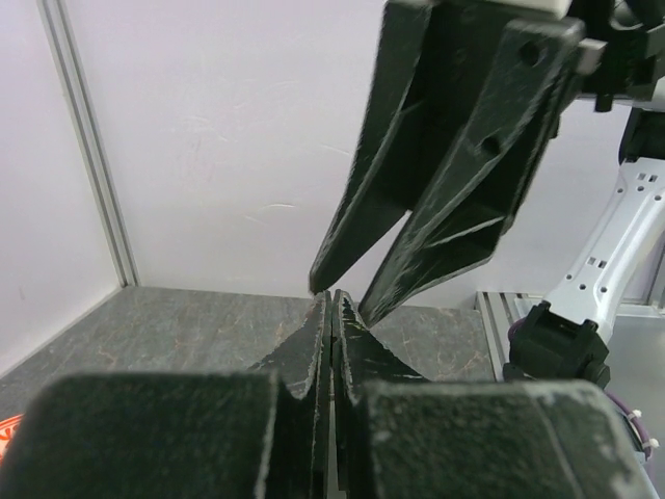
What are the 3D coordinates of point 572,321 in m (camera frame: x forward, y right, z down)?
(0.400, 0.231, 0.070)

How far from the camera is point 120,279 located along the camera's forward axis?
0.86 m

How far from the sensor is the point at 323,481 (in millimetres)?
72

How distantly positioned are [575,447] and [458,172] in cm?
13.2

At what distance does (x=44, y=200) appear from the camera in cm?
68.4

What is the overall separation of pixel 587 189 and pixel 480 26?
61.4cm

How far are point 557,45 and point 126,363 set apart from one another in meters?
0.67

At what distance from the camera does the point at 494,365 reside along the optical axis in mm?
577

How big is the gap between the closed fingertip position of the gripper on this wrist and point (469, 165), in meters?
0.07

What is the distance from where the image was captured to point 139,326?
0.70 m

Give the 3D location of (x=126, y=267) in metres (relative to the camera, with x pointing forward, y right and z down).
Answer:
(0.864, -0.453, 0.036)

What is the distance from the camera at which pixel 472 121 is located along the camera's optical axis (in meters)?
0.15

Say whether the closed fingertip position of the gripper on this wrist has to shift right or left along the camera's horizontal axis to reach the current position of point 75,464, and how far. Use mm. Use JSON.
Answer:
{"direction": "left", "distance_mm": 18}

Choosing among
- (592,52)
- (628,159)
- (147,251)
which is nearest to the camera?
(592,52)

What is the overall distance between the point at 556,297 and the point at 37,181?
78.5cm

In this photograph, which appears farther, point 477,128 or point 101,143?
point 101,143

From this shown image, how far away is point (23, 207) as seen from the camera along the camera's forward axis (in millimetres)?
648

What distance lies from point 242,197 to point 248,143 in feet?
0.33

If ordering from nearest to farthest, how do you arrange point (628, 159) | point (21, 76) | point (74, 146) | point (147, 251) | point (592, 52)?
point (592, 52) < point (628, 159) < point (21, 76) < point (74, 146) < point (147, 251)

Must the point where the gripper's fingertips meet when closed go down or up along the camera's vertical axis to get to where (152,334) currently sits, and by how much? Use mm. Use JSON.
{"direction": "down", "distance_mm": 121}

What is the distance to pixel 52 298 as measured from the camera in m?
0.71

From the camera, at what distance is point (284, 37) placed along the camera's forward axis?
0.64 m

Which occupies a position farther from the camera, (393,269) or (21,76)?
(21,76)

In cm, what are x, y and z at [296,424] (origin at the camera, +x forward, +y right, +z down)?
(4.5, -0.5, 1.9)

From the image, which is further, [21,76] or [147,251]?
[147,251]

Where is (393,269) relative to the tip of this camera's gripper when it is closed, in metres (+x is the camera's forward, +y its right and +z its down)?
(0.006, 0.023, -0.011)

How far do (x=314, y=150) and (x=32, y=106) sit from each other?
0.46 m
